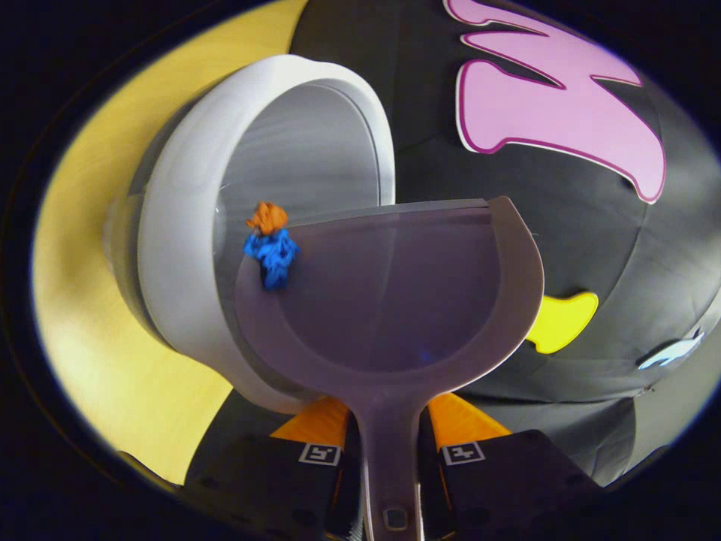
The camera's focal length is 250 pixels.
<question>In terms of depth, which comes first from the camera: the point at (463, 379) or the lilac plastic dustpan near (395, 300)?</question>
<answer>I'd say the point at (463, 379).</answer>
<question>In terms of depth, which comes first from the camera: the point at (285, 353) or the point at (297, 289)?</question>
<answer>I'd say the point at (285, 353).</answer>
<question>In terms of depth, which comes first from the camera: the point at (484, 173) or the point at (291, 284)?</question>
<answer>I'd say the point at (291, 284).</answer>
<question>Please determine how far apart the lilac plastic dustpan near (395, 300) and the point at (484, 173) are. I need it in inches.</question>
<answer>My estimate is 9.1 in.</answer>
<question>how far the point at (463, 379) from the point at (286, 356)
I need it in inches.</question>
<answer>I'd say 3.9 in.</answer>
